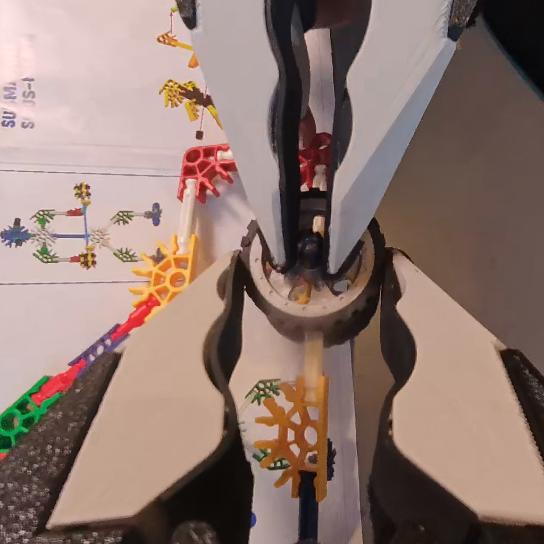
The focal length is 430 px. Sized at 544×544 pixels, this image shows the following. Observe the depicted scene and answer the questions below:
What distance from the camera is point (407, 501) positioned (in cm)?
6.6

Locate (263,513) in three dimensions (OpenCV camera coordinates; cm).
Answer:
(-0.2, 9.5, 16.0)

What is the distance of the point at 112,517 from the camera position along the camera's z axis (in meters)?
0.062

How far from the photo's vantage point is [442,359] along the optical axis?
3.40 inches

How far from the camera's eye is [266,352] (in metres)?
0.175

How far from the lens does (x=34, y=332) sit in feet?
0.561

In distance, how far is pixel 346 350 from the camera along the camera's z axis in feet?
0.580

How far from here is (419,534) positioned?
0.055 meters

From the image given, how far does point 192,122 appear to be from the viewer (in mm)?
195

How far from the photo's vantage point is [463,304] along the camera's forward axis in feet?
0.604

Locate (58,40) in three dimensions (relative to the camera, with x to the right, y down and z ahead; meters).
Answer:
(-0.086, -0.094, 0.198)
